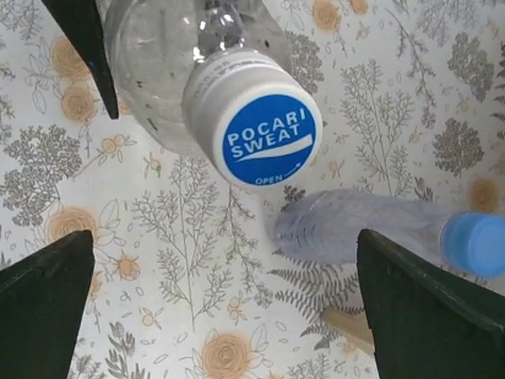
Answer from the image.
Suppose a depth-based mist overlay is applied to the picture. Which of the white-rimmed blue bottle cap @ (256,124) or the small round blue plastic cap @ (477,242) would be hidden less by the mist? the white-rimmed blue bottle cap
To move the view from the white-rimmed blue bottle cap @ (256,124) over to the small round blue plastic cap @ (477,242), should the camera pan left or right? right
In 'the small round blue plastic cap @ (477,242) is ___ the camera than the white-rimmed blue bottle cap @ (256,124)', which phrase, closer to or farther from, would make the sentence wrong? closer to
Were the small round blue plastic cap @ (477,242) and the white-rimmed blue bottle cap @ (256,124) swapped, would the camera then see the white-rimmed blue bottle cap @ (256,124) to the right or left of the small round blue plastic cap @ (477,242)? right
